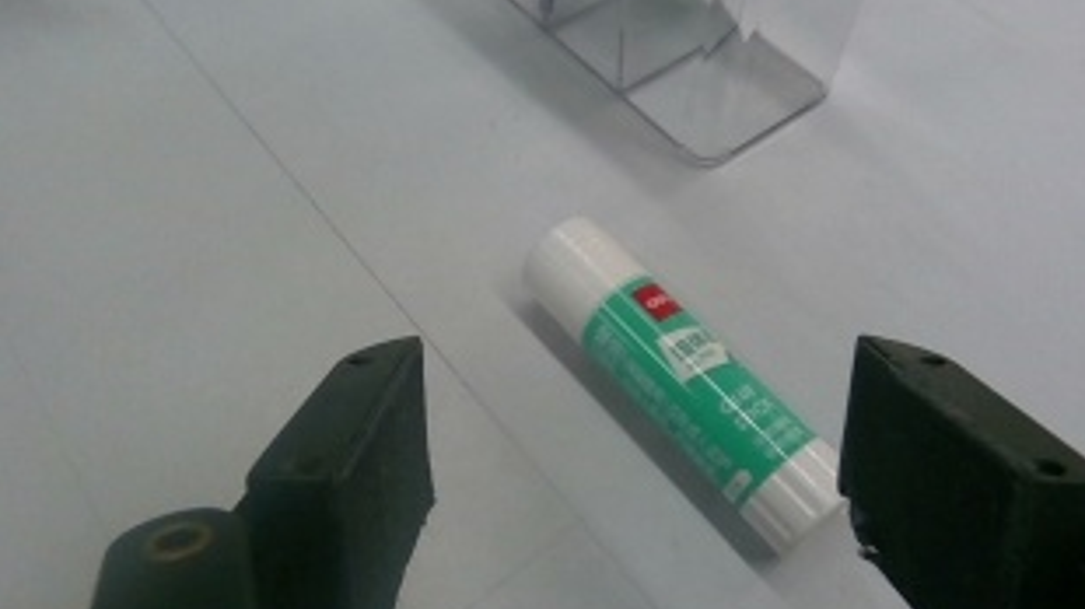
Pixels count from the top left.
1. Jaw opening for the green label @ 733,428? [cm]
I'd estimate 2.2cm.
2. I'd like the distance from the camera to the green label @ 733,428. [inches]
The camera is 6.6in from the green label @ 733,428.
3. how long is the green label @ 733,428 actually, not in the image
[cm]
I'd say 5.6cm.
